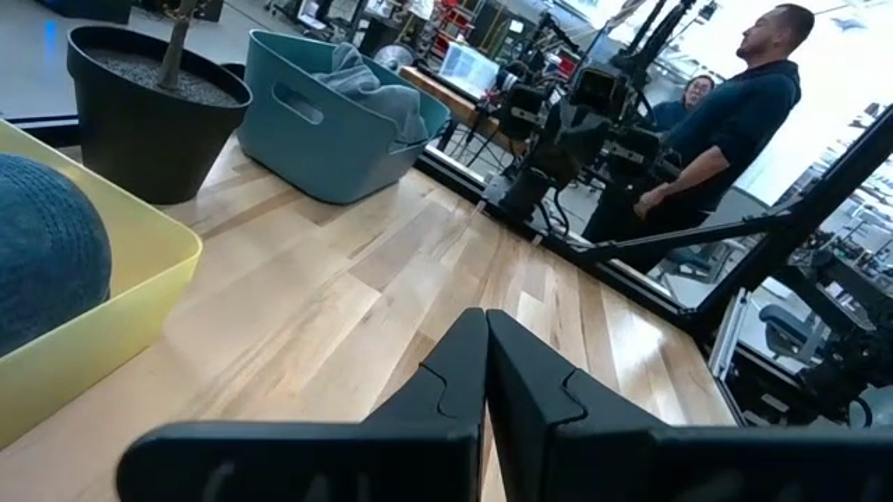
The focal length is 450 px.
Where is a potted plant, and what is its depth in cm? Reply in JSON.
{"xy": [162, 102], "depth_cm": 30.0}
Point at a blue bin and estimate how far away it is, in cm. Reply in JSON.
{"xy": [311, 134], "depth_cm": 46.0}
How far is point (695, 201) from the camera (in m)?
1.61
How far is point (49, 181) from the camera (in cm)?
21.7
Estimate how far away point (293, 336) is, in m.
0.32
